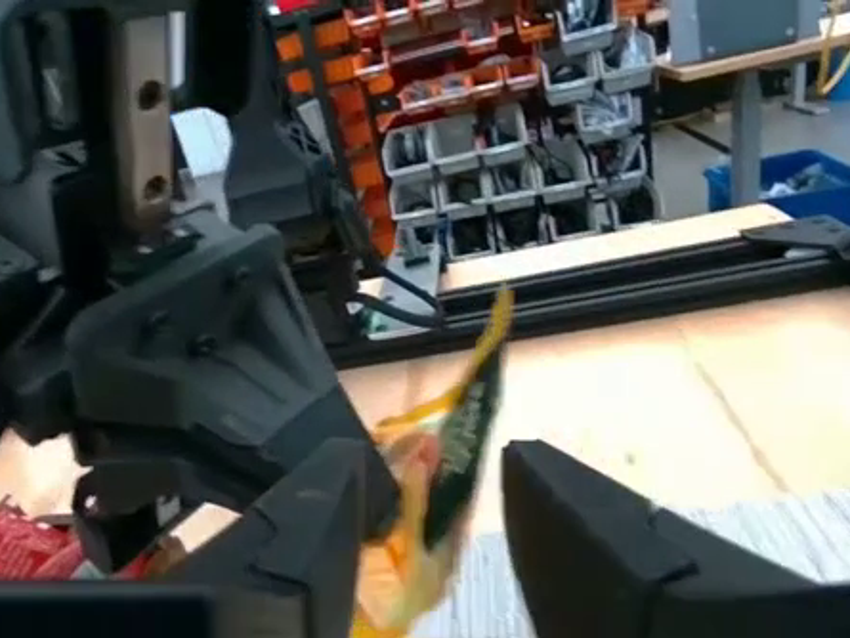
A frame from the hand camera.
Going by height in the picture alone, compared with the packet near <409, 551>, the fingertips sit higher.
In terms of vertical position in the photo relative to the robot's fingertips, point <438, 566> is further down.
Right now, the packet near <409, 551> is 3.0cm from the gripper tips.
